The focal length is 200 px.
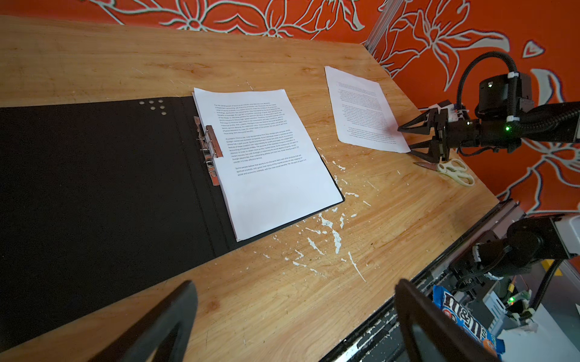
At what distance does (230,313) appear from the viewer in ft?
0.86

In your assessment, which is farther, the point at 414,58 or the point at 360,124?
the point at 414,58

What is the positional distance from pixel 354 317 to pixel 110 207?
1.240ft

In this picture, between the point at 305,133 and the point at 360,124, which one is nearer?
the point at 305,133

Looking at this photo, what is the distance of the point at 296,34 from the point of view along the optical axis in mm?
700

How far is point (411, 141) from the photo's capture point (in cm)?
59.4

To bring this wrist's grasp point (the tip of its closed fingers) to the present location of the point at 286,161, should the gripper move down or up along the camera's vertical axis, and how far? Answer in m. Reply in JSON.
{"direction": "up", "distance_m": 0.074}

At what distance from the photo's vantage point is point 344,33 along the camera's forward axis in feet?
2.58

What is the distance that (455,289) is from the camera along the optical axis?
0.39 metres

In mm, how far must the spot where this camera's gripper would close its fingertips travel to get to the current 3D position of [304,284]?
238

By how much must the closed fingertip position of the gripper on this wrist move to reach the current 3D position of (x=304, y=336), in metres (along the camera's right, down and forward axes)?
(0.014, 0.155, 0.181)

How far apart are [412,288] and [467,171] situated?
699 mm

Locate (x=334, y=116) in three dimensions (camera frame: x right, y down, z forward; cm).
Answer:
(10.6, -14.1, 53.6)

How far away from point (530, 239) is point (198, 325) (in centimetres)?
53.0

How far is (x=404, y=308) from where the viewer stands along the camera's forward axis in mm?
86

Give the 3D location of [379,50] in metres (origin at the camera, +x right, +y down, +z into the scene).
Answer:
(0.362, -0.493, 0.865)

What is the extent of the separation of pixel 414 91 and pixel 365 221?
2.074ft

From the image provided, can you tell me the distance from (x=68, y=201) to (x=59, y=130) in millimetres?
117

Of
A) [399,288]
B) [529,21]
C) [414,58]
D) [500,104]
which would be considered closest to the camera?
[399,288]

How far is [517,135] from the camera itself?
35.9 centimetres

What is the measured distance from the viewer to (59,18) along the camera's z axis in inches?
16.71

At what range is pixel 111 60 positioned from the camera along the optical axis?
1.314ft

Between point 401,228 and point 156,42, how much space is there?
66.4 centimetres

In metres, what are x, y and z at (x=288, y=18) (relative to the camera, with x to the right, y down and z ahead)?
(-0.020, -0.463, 0.647)

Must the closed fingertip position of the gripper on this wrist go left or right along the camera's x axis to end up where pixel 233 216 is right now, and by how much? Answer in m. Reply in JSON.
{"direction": "left", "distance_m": 0.096}

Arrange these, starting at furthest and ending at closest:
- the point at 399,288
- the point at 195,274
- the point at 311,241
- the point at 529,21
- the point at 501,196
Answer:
the point at 501,196, the point at 529,21, the point at 311,241, the point at 195,274, the point at 399,288

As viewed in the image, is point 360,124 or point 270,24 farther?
point 270,24
